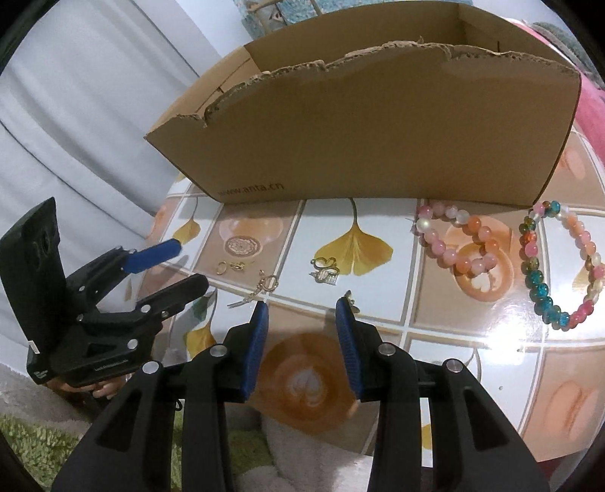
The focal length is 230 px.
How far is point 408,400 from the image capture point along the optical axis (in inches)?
2.04

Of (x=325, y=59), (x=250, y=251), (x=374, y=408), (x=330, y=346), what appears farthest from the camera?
(x=325, y=59)

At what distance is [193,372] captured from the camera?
0.064m

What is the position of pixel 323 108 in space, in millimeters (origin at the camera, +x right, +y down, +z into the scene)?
(12, -72, 103)

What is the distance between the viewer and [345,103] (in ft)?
0.318

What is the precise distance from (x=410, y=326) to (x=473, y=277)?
5.1cm

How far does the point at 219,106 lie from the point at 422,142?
11.7 centimetres

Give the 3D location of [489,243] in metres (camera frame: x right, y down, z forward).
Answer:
(0.124, -0.004, 0.114)

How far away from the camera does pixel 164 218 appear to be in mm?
296

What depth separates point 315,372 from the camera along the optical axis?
0.424 feet

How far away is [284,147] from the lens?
13.8 centimetres

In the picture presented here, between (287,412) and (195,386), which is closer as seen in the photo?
(195,386)

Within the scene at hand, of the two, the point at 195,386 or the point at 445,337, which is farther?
the point at 445,337

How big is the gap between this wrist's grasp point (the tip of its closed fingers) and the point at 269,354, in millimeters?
44

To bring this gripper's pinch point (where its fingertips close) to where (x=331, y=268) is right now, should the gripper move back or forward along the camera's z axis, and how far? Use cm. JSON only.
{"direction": "forward", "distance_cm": 2.8}

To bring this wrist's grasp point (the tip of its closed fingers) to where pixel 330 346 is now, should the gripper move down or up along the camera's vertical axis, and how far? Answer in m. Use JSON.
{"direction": "down", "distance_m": 0.023}

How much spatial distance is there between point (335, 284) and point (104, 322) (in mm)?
153

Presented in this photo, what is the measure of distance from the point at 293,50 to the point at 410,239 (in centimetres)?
28.9

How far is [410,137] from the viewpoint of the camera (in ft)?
0.342

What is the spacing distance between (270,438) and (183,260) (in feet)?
0.639

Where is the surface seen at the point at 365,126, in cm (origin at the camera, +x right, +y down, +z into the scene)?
(3.5, -6.5, 10.8)

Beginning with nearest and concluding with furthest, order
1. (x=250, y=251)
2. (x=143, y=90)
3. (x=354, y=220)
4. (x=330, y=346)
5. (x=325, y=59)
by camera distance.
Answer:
1. (x=330, y=346)
2. (x=354, y=220)
3. (x=250, y=251)
4. (x=325, y=59)
5. (x=143, y=90)

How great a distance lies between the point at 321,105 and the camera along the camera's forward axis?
102 millimetres

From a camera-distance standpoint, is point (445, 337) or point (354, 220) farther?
point (354, 220)

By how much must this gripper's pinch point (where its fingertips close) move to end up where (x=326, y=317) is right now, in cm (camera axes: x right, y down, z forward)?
(1.6, 0.6, 1.4)

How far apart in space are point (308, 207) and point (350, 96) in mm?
107

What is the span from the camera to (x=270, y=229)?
0.197 metres
